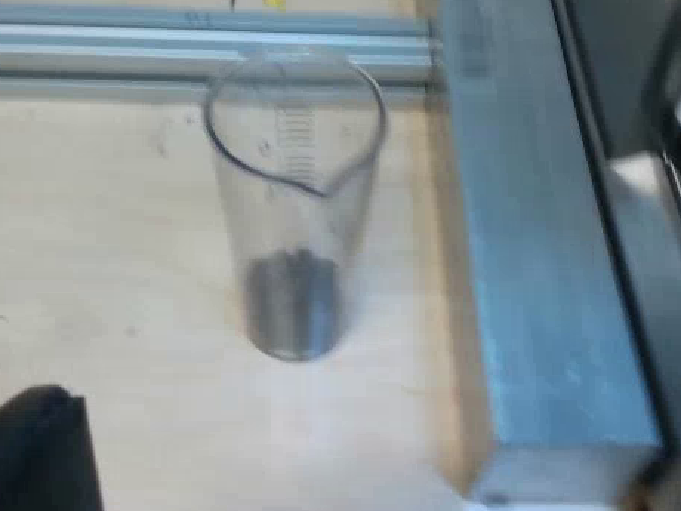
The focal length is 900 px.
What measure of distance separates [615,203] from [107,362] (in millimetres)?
194

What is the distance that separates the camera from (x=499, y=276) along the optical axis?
30.2 cm

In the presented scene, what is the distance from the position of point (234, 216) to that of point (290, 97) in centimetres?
4.4

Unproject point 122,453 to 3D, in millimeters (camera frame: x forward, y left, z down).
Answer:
(313, 75, 68)

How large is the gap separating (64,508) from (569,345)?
0.207 metres

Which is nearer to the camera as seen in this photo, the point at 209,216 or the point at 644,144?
the point at 644,144

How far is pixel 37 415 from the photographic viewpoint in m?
0.107

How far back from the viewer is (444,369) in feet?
1.109

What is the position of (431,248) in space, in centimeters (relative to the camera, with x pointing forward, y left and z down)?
(36.9, -3.8, -0.3)

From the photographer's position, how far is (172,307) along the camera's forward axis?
34.6 centimetres

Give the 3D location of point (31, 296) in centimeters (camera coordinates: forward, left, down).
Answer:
(34.6, 11.7, 1.6)

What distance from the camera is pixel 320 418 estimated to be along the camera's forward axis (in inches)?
12.76

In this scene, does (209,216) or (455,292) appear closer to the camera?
(455,292)

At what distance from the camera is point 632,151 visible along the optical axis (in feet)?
1.085

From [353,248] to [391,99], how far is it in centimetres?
13.9

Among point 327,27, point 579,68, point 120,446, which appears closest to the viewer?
point 120,446

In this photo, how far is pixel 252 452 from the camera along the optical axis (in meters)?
0.316

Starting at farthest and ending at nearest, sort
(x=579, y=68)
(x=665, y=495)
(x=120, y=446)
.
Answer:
(x=579, y=68)
(x=120, y=446)
(x=665, y=495)

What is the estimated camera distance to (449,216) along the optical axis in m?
0.346

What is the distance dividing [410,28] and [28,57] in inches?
6.42

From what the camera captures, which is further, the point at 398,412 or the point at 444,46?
the point at 444,46

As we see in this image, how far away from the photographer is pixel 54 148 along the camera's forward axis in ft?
1.267

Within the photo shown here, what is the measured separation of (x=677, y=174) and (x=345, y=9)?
7.64 inches
